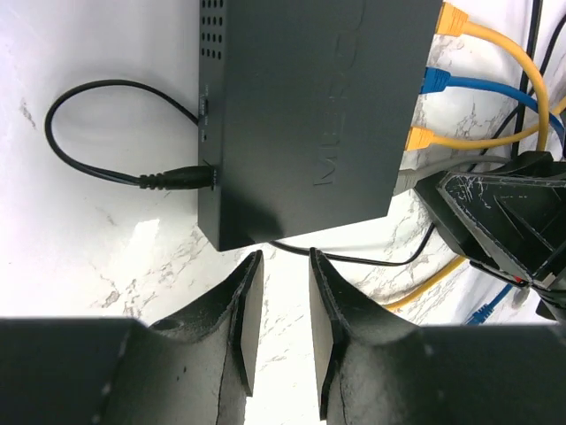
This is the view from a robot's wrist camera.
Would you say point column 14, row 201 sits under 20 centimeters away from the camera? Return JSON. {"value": true}
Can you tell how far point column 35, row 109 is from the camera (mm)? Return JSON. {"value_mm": 112}
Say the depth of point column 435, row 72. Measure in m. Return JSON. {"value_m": 0.180}
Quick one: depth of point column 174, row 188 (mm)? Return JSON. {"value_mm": 130}
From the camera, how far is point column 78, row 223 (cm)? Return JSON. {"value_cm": 13.5}
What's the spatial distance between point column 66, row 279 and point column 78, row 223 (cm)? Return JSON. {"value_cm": 2.6}
